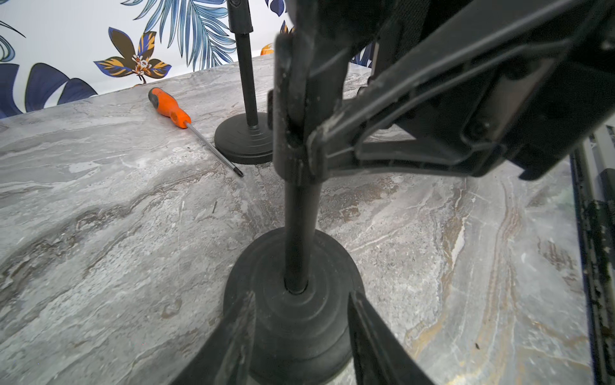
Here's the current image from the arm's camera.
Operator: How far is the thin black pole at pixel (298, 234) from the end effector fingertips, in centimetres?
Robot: 2.9 cm
